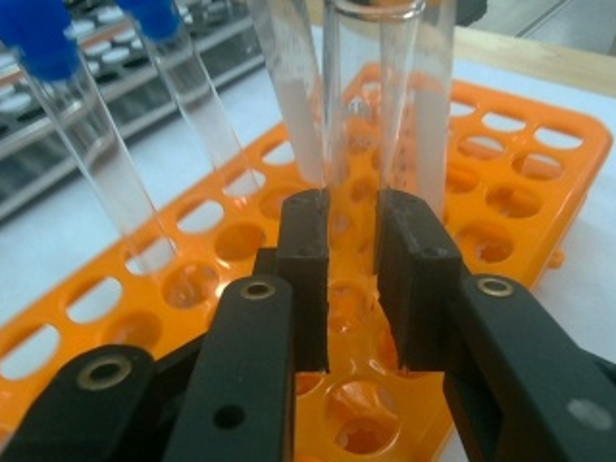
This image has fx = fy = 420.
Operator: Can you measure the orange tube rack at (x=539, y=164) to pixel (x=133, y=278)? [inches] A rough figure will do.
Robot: 6 in
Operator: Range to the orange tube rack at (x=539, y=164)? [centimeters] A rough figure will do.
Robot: 16 cm
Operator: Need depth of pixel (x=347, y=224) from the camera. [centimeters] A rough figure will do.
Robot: 9 cm
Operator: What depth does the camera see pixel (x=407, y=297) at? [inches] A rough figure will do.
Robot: 3 in
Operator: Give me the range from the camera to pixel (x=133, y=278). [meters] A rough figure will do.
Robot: 0.14 m
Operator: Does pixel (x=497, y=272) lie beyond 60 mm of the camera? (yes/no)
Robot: yes
